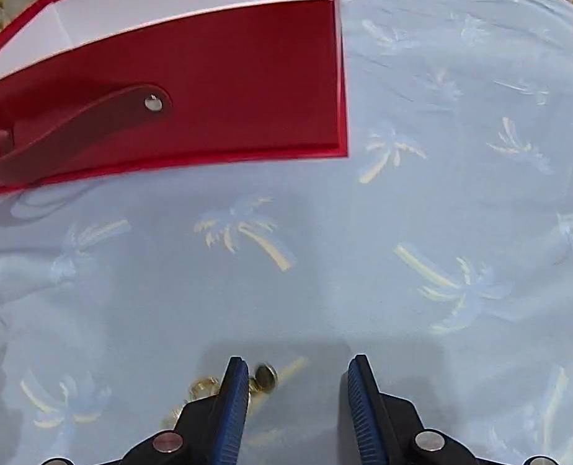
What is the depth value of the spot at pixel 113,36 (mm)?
About 154 mm
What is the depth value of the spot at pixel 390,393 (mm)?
About 119 mm
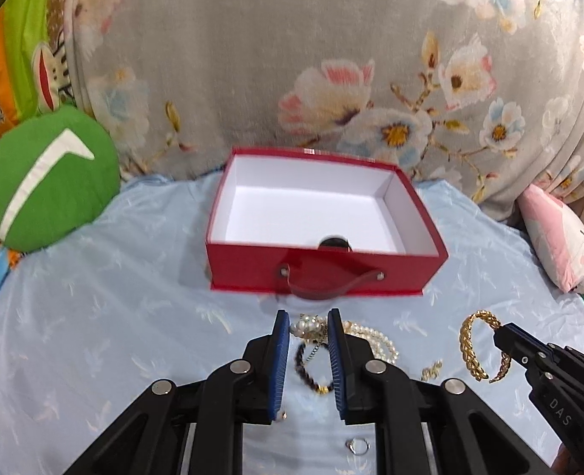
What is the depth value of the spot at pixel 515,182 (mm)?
About 538 mm
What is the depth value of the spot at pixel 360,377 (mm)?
About 72 mm
